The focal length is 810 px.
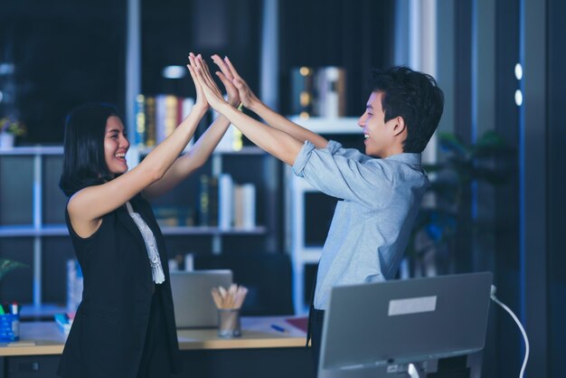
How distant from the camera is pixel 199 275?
3141 millimetres

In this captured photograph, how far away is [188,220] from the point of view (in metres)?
5.65

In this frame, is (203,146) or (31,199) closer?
(203,146)

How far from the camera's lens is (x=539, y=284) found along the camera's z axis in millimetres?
3699

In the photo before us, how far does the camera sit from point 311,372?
3082 millimetres

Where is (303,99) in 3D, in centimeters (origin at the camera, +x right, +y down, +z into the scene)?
(14, -60, 548)

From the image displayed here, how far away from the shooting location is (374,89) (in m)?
2.41

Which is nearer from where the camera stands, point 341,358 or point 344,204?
point 341,358

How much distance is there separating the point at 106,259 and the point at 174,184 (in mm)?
564

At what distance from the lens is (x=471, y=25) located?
4.83 meters

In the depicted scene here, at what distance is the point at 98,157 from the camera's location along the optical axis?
8.91 feet

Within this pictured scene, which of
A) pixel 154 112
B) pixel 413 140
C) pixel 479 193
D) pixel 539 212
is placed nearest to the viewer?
pixel 413 140

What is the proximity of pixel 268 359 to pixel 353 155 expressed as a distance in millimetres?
1032

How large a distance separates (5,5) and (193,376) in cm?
391

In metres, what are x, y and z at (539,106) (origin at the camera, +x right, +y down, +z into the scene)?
(1.16, -0.37, 3.66)

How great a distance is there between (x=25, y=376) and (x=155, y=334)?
62 cm

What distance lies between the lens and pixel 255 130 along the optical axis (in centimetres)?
229

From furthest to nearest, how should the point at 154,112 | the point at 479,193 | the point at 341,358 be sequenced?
the point at 154,112 → the point at 479,193 → the point at 341,358

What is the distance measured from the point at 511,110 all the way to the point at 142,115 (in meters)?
2.49

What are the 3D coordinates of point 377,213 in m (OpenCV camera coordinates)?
(0.26, 0.07, 2.27)

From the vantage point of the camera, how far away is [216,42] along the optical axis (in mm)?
6117

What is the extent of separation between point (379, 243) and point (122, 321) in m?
0.86

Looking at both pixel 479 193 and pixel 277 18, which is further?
pixel 277 18
